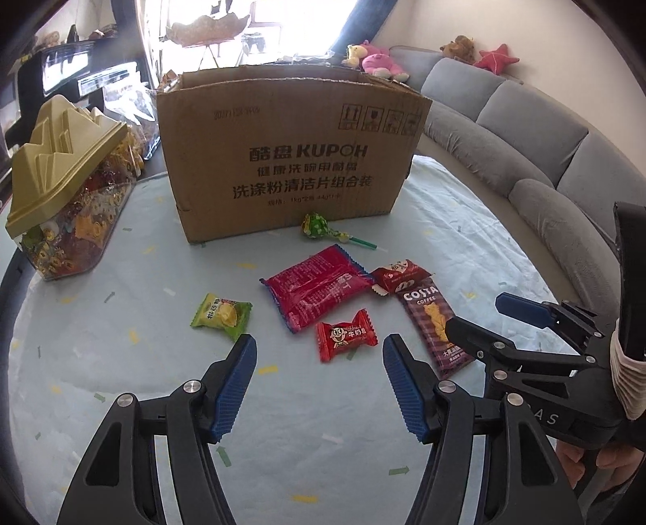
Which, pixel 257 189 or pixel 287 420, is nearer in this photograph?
pixel 287 420

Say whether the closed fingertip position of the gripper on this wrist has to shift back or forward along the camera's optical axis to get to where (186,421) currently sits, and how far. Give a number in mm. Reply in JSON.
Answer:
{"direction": "back", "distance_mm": 74}

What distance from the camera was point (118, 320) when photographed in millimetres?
160

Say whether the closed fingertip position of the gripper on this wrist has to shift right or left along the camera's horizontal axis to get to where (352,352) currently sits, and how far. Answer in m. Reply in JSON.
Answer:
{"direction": "right", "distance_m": 0.024}

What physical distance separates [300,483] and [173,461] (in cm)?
11.2

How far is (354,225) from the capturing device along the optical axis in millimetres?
266

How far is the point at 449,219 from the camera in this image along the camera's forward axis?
307mm

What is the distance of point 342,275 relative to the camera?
0.648 ft

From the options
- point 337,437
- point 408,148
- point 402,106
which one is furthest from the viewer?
point 408,148

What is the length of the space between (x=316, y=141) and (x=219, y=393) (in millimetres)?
184

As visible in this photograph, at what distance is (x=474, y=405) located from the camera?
0.200 feet

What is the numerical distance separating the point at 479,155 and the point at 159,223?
1.025 m

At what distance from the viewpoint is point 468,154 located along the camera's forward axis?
2.560 feet

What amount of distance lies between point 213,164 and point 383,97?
0.478ft

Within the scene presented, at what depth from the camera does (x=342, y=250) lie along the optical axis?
0.222m

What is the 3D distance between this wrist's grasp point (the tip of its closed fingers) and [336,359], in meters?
0.050

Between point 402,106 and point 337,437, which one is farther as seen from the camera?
point 402,106

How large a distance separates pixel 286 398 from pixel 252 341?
0.065 m

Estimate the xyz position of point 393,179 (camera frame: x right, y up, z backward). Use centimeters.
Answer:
(7.7, 10.0, -23.9)

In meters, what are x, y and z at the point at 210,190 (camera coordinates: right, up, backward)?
(-0.090, 0.070, -0.182)

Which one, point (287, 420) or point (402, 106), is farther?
point (402, 106)

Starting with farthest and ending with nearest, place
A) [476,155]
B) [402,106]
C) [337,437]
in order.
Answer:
[476,155] > [402,106] > [337,437]

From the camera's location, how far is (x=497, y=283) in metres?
0.239

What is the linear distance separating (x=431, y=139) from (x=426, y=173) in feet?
2.803

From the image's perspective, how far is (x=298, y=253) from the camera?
9.09 inches

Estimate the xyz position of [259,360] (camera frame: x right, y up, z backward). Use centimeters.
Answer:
(-4.2, -6.0, -16.3)

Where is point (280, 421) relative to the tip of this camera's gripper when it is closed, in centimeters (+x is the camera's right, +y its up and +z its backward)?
(-2.5, -5.9, -0.8)
